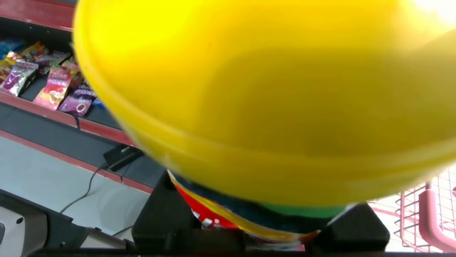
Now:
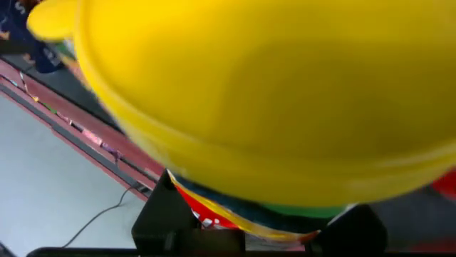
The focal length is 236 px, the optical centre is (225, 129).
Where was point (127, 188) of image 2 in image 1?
[95, 171]
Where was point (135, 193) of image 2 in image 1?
[105, 175]
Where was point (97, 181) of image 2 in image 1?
[59, 172]
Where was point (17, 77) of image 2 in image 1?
out of view
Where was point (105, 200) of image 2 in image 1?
[71, 190]
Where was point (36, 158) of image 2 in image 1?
out of view
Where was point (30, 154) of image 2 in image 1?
out of view
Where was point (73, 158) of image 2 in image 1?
[26, 154]
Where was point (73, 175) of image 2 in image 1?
[29, 172]
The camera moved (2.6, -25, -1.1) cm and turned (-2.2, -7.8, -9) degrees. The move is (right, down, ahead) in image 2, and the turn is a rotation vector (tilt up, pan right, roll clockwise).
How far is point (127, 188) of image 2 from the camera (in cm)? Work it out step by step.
In image 1: (95, 171)
Lens distortion: small
Corrected for the turn = (95, 171) rotated by (2.2, 7.8, 9) degrees = (131, 142)
Disparity in y = 142 - 188 = -46 px
Pixels from centre = 142 - 129 = 13 px
Depth = (focal length · move down - pixels from centre · move ahead) / disparity = (236 · (-25) - 13 · (-1.1)) / (-46) = (-5900 - (-14.3)) / (-46) = -5885.7 / (-46) = 128.0 cm
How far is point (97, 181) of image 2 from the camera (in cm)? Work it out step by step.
In image 1: (59, 172)
Lens distortion: small
Corrected for the turn = (59, 172) rotated by (2.2, 7.8, 9) degrees = (100, 138)
Disparity in y = 138 - 181 = -43 px
Pixels from centre = 138 - 129 = 9 px
Depth = (focal length · move down - pixels from centre · move ahead) / disparity = (236 · (-25) - 9 · (-1.1)) / (-43) = (-5900 - (-9.9)) / (-43) = -5890.1 / (-43) = 137.0 cm
